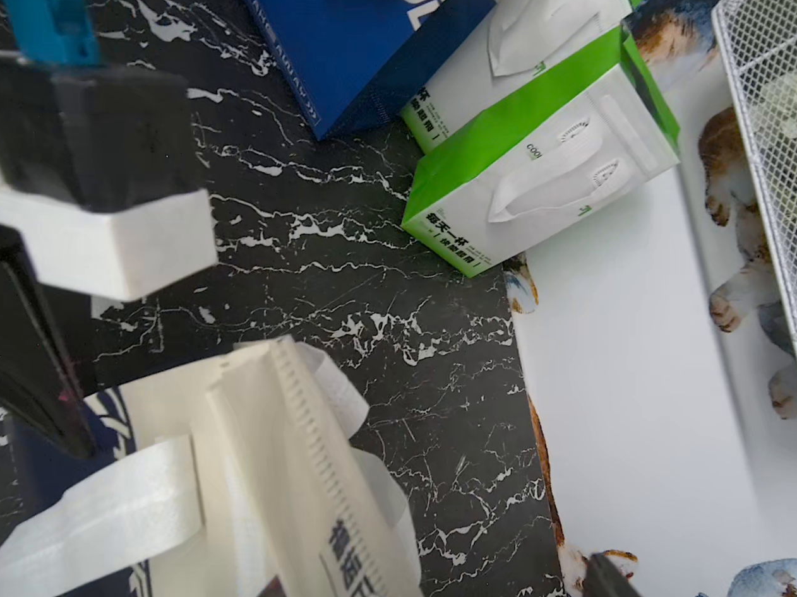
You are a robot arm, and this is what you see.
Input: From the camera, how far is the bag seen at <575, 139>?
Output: Looks like 35.2 centimetres.
